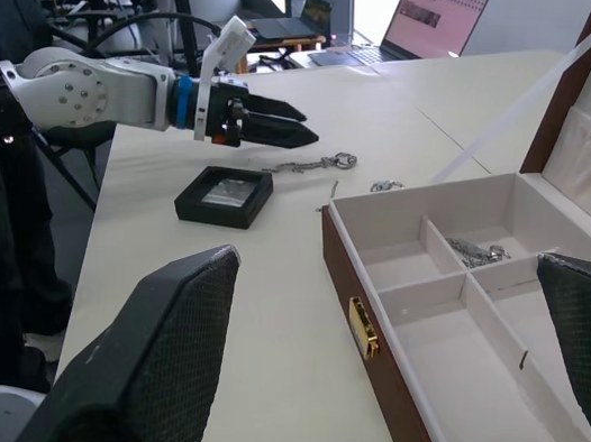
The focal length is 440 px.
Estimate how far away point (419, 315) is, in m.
0.30
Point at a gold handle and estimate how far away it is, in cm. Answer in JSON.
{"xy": [362, 328], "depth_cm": 24.7}
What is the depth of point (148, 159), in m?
0.48
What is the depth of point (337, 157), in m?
0.48
